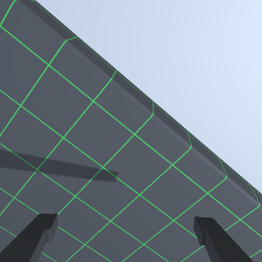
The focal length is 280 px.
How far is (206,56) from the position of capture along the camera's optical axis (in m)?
0.735

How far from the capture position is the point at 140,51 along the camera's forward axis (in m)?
0.740

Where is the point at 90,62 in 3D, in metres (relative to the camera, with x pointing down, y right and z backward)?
(-0.038, -0.023, -0.158)

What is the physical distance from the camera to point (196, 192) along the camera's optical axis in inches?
7.34

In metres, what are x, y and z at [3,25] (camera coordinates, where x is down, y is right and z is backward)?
(-0.057, -0.070, -0.152)

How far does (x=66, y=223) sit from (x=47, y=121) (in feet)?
0.270

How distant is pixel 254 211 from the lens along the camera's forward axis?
189 mm

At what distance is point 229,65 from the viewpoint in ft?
2.428

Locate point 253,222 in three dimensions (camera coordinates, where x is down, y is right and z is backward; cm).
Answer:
(6.5, 8.5, -19.3)

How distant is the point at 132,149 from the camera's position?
0.580 ft

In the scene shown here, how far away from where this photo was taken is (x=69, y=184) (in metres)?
0.191

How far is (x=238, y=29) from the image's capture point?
0.705m

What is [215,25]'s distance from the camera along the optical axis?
0.704m
